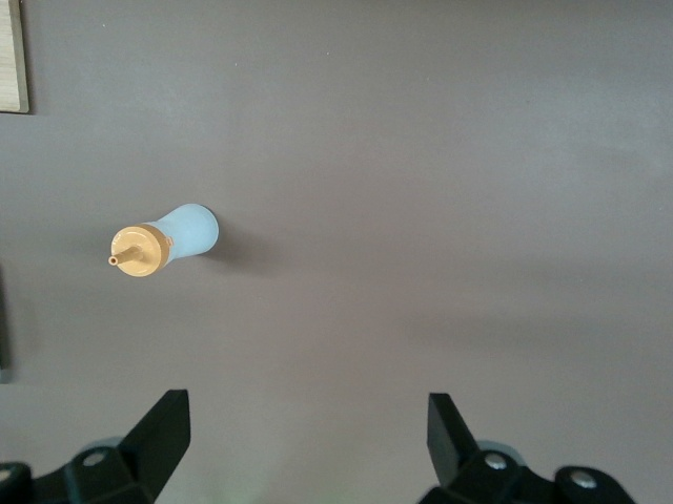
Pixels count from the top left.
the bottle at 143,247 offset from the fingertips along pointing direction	10 inches
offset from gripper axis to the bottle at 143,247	Left 7 inches, up 1 inch
